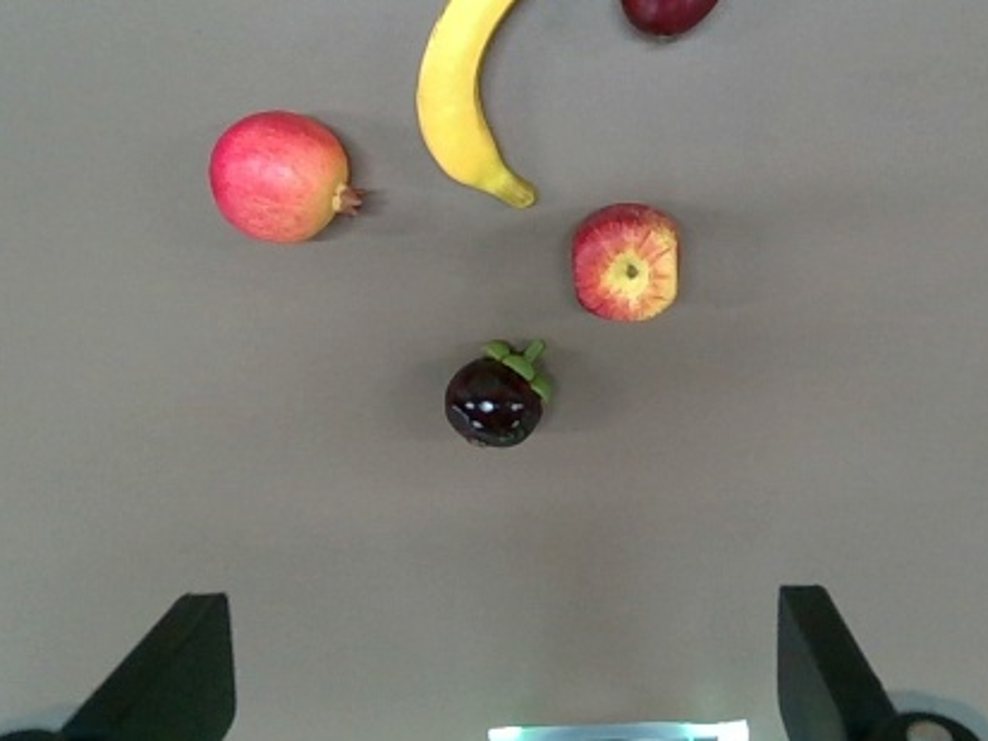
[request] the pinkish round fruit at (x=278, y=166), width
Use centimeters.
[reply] I'd put it at 7.7 centimeters.
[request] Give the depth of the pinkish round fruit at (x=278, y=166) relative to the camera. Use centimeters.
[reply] The depth is 51.5 centimeters.
